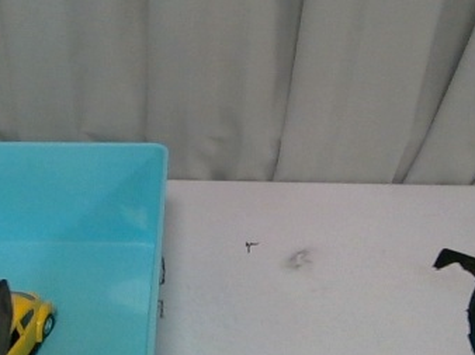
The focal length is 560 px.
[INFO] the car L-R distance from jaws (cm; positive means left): +11.1
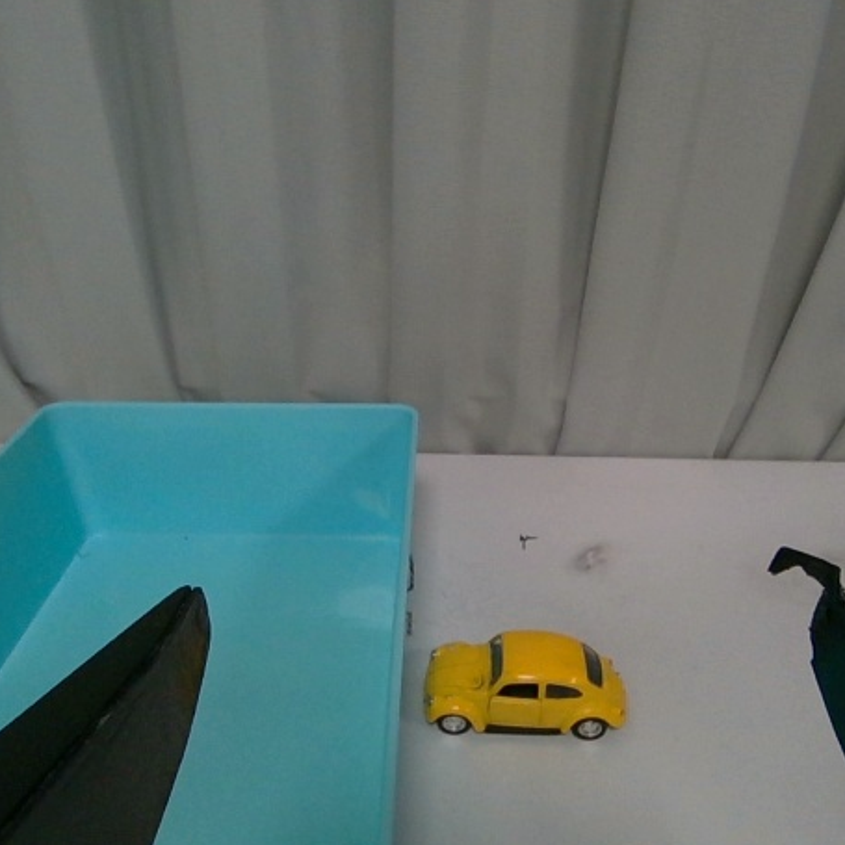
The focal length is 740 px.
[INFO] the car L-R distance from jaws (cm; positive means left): -4.1
